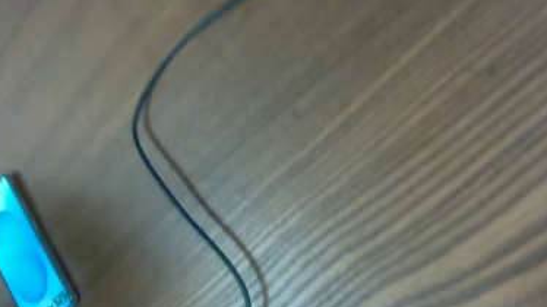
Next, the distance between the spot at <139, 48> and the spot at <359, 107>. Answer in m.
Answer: 0.188 m
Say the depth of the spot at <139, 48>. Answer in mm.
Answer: Depth: 383 mm.
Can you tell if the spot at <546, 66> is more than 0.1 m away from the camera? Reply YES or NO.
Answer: YES
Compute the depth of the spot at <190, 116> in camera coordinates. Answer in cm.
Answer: Roughly 36.0 cm from the viewpoint.
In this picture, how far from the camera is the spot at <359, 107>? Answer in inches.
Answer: Somewhere near 12.0 in.
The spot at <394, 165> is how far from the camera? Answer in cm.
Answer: The depth is 29.4 cm.
